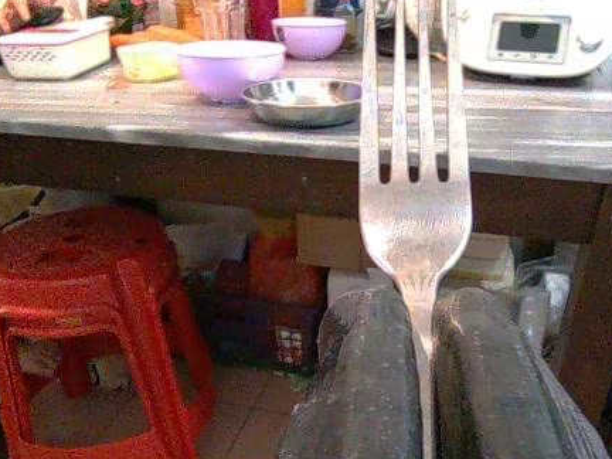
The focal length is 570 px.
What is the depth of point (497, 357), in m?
0.072
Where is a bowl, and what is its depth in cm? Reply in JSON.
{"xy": [221, 67], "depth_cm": 68.9}
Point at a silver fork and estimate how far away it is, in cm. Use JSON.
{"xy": [417, 223], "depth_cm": 11.9}
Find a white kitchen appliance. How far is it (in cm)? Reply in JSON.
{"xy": [543, 13], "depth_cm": 87.1}
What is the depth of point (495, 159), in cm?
55.6
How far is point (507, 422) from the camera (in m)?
0.062
